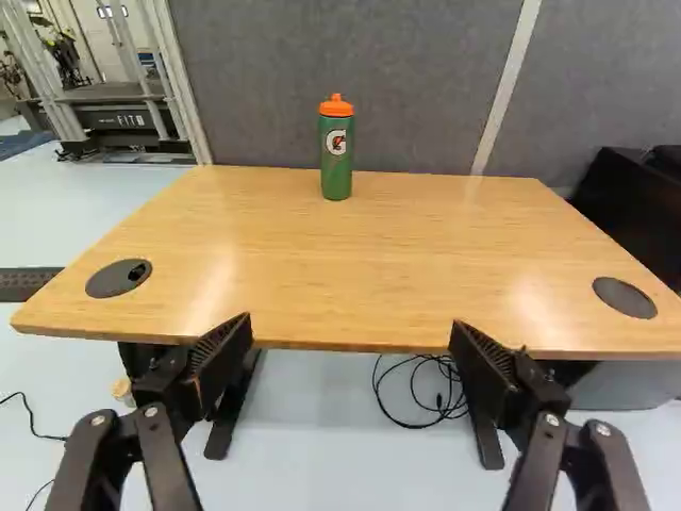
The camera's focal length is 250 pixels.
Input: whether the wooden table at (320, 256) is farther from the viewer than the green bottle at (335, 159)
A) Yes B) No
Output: B)
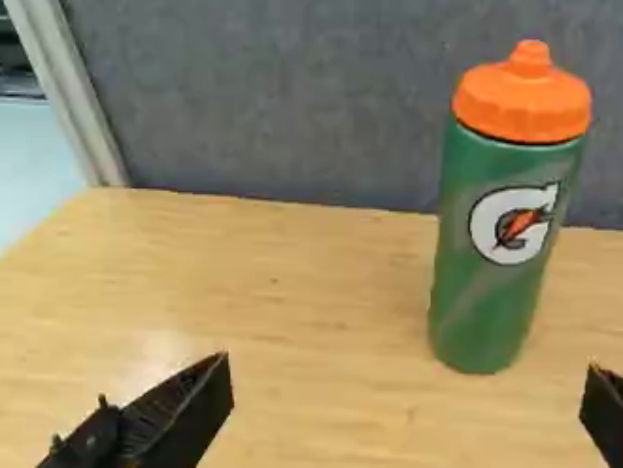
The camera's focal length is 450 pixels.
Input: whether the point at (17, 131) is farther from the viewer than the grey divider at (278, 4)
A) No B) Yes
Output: B)
